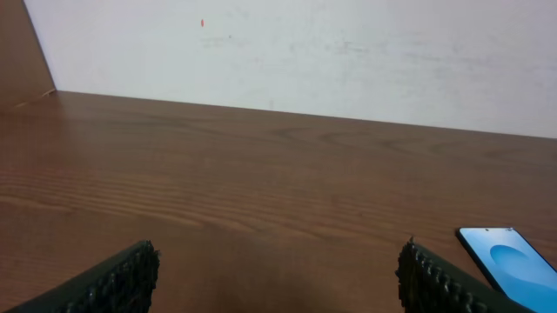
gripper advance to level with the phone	13.5 cm
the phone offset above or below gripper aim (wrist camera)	down: 16.1 cm
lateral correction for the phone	right
